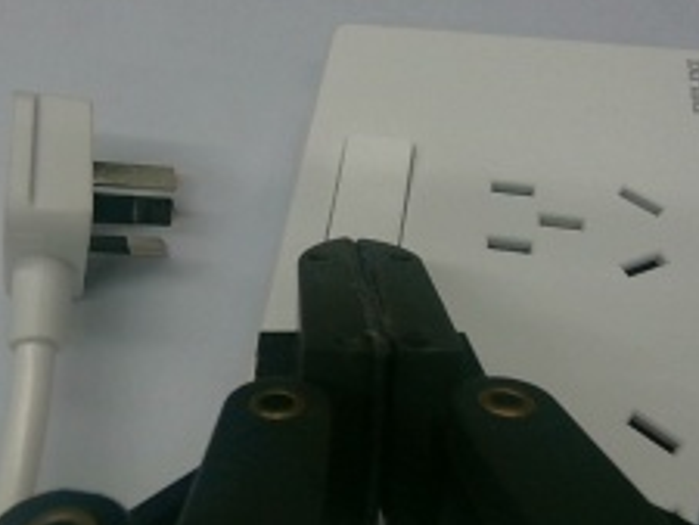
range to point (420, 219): 13 centimeters
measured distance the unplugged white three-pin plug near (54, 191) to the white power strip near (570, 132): 10 centimeters
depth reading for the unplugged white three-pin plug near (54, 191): 12 centimeters
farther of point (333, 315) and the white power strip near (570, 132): the white power strip near (570, 132)
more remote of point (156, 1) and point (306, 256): point (156, 1)
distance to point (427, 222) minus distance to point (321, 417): 6 centimeters
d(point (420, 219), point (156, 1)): 12 centimeters
